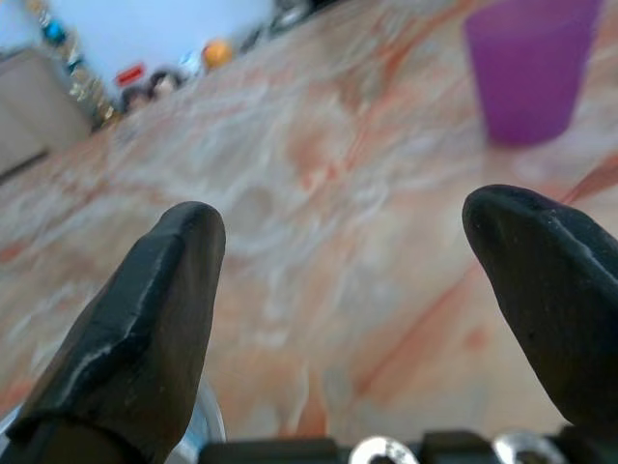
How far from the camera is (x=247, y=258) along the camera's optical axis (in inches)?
10.64

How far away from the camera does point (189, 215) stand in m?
0.084

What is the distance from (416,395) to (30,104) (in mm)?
971

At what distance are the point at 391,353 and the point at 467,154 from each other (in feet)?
0.505

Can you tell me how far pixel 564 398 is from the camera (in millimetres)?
70

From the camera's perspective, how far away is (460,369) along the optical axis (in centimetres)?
16.0

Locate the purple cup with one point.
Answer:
(530, 67)

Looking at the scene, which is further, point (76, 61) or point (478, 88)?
point (76, 61)

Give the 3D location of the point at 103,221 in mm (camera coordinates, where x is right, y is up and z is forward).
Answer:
(-215, 6, 411)

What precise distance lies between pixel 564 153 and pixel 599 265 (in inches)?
8.13

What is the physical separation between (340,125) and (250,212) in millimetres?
127

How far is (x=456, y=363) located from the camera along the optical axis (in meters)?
0.163

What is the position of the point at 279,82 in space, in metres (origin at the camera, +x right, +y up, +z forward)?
(-0.039, 0.200, 0.539)

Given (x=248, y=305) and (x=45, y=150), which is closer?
(x=248, y=305)

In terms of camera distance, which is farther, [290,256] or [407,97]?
[407,97]

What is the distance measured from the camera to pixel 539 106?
227mm

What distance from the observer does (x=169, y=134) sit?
1.815 ft

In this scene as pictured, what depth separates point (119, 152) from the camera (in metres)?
0.582
